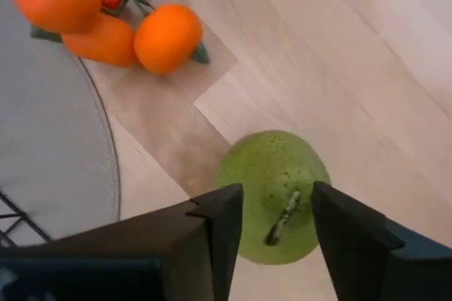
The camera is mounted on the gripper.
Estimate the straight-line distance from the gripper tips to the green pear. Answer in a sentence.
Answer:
The Euclidean distance from the gripper fingertips to the green pear is 2 millimetres.
